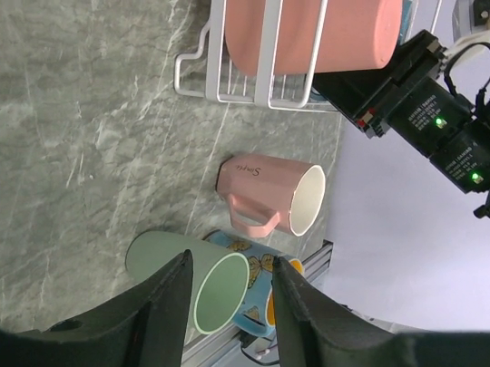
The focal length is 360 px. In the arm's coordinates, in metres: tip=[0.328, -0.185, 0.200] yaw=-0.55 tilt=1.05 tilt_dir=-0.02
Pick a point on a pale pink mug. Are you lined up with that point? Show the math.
Pale pink mug: pixel (270, 190)
Going straight down, the gripper lands at: (15, 180)
Offset right in the image ≈ 0.206 m
Offset up in the image ≈ -0.049 m
Image right, in the arm's axes = (cos(yaw), sin(yaw)) = (cos(-0.55), sin(-0.55)) = (0.853, -0.523)
Image up, in the arm's axes = (-sin(yaw), cos(yaw)) = (0.523, 0.853)
Move = offset right × image right + offset up × image up = 0.206 × (0.853, -0.523) + (-0.049) × (0.523, 0.853) = (0.150, -0.150) m
New position = tip + move = (0.328, -0.185) + (0.150, -0.150) = (0.478, -0.335) m
Distance to move = √(0.150² + (-0.150)²) = 0.212 m
Lined up (within 0.02 m)? 0.212 ≥ 0.02, so no
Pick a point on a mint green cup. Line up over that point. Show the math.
Mint green cup: pixel (162, 252)
Going straight down, the gripper lands at: (15, 180)
Offset right in the image ≈ 0.087 m
Offset up in the image ≈ -0.083 m
Image right, in the arm's axes = (cos(yaw), sin(yaw)) = (cos(-0.55), sin(-0.55)) = (0.853, -0.523)
Image up, in the arm's axes = (-sin(yaw), cos(yaw)) = (0.523, 0.853)
Move = offset right × image right + offset up × image up = 0.087 × (0.853, -0.523) + (-0.083) × (0.523, 0.853) = (0.031, -0.116) m
New position = tip + move = (0.328, -0.185) + (0.031, -0.116) = (0.359, -0.301) m
Distance to move = √(0.031² + (-0.116)²) = 0.120 m
Lined up already (within 0.02 m)? 0.120 ≥ 0.02, so no
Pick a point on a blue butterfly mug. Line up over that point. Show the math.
Blue butterfly mug: pixel (250, 308)
Going straight down, the gripper lands at: (15, 180)
Offset right in the image ≈ 0.165 m
Offset up in the image ≈ -0.176 m
Image right, in the arm's axes = (cos(yaw), sin(yaw)) = (cos(-0.55), sin(-0.55)) = (0.853, -0.523)
Image up, in the arm's axes = (-sin(yaw), cos(yaw)) = (0.523, 0.853)
Move = offset right × image right + offset up × image up = 0.165 × (0.853, -0.523) + (-0.176) × (0.523, 0.853) = (0.049, -0.236) m
New position = tip + move = (0.328, -0.185) + (0.049, -0.236) = (0.377, -0.421) m
Distance to move = √(0.049² + (-0.236)²) = 0.241 m
Lined up already (within 0.02 m)? 0.241 ≥ 0.02, so no
